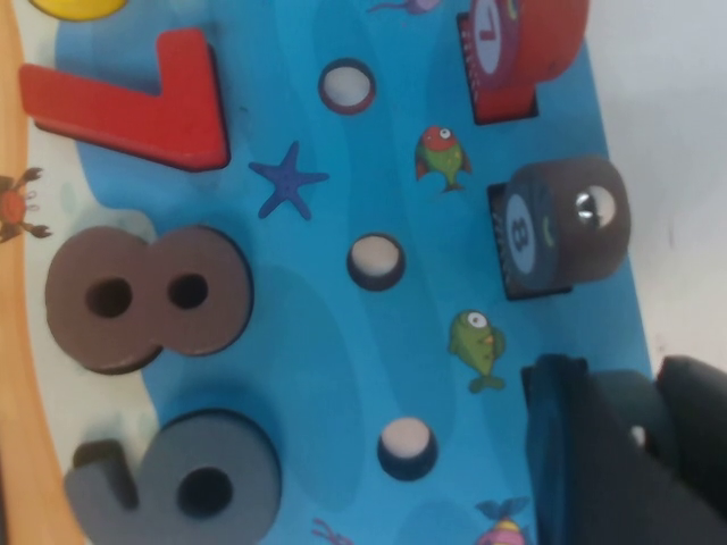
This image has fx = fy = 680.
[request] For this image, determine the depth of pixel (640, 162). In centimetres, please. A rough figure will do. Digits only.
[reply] 15
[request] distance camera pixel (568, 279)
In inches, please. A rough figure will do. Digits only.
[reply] 5
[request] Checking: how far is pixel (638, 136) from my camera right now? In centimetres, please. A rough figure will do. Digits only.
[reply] 15
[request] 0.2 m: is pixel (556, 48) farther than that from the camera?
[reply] No
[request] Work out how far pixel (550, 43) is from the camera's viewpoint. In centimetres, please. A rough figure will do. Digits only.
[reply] 12
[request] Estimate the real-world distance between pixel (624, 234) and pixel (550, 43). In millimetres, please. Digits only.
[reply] 36
